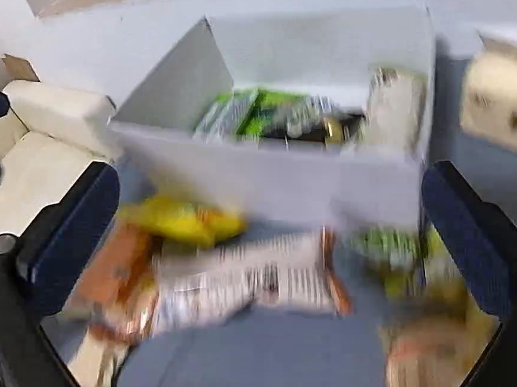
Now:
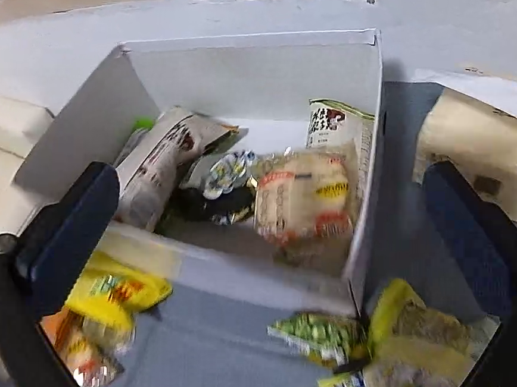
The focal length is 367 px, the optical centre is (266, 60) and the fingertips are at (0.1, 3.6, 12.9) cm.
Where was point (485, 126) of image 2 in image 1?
out of view
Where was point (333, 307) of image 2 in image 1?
[398, 219]
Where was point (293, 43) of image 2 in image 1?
[357, 14]
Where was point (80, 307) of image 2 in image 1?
[166, 227]
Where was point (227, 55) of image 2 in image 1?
[300, 27]
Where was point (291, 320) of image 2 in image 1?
[362, 232]
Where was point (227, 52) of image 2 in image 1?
[300, 24]
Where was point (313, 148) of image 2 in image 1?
[374, 102]
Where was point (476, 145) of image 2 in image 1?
[511, 85]
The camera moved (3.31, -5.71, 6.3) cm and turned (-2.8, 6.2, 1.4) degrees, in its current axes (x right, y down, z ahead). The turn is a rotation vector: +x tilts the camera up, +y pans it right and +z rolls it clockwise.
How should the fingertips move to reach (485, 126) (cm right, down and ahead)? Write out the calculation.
In image 1: out of view, so can't triangulate
Estimated depth ≈ 23.3 cm
Right of the camera ≈ 16.2 cm
Down from the camera ≈ 4.8 cm
From the fingertips = (right, down, depth) − fingertips = (16.2, 4.8, 23.3) − (0.1, 3.6, 12.9) = (16.1, 1.2, 10.4) cm
Between the fingers? no
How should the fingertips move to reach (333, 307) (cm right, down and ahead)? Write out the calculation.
In image 1: (398, 219)
Lens distortion: too large to triangulate
Estimated depth ≈ 19.2 cm
Right of the camera ≈ 4.3 cm
Down from the camera ≈ 15.7 cm
From the fingertips = (right, down, depth) − fingertips = (4.3, 15.7, 19.2) − (0.1, 3.6, 12.9) = (4.2, 12.1, 6.3) cm
Between the fingers? no
